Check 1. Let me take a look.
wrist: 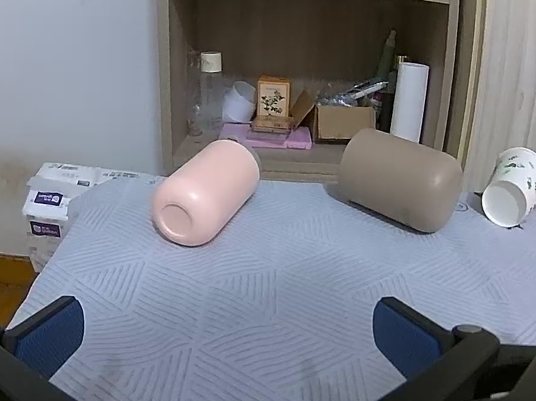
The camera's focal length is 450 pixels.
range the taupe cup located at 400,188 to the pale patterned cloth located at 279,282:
15 cm
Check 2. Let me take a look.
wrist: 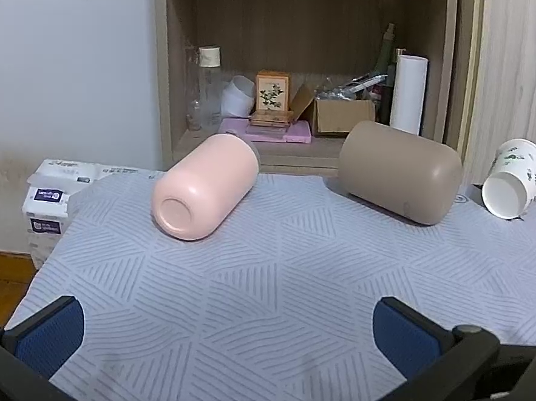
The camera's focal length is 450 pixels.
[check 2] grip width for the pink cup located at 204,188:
6 cm
